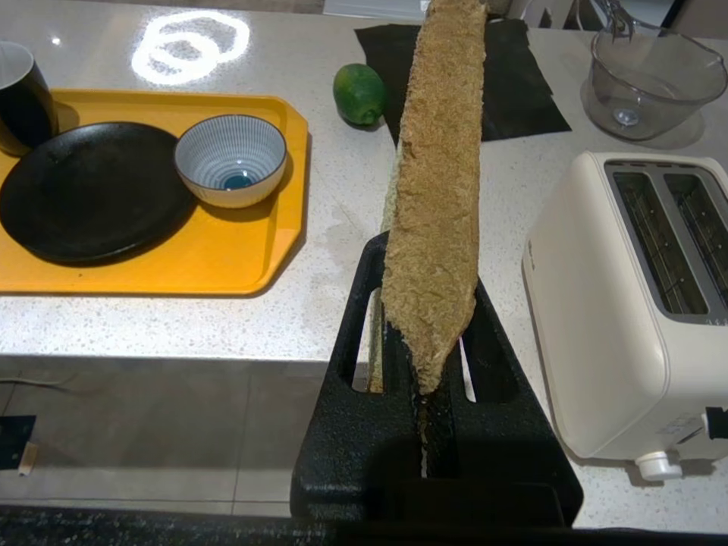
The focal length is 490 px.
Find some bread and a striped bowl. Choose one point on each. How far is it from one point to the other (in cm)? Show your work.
Bread: at (432, 245), depth ≈ 8.8 cm
Striped bowl: at (230, 150), depth ≈ 55.2 cm
Difference in the image plane ≈ 21.4 cm
Depth difference = 55.2 − 8.8 = 46.4 cm
Total distance = √(difference in the image plane² + depth difference²) = √(21.4² + 46.4²) = 51.1 cm
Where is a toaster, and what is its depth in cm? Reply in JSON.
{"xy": [685, 357], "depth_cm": 29.6}
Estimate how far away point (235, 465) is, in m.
1.189
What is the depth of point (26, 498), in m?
1.107
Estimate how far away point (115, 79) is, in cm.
65.9
